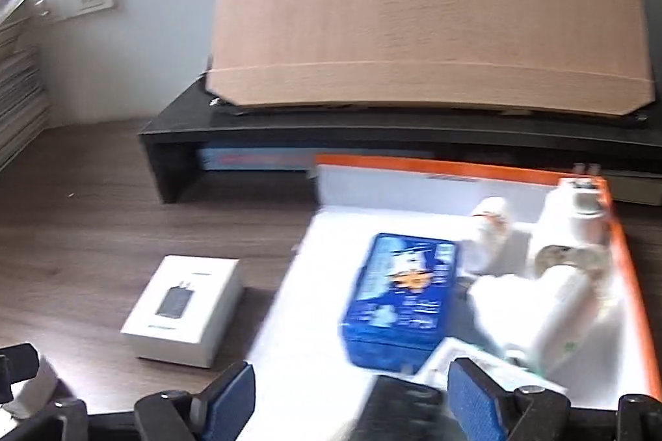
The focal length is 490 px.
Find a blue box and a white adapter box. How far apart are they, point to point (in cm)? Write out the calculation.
Blue box: at (396, 318), depth ≈ 26.3 cm
White adapter box: at (179, 318), depth ≈ 28.8 cm
Difference in the image plane ≈ 13.2 cm
Depth difference = 28.8 − 26.3 = 2.5 cm
Distance = √(difference in the image plane² + depth difference²) = √(13.2² + 2.5²) = 13.4 cm
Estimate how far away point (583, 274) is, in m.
0.246
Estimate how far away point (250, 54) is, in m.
0.396
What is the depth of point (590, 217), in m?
0.284
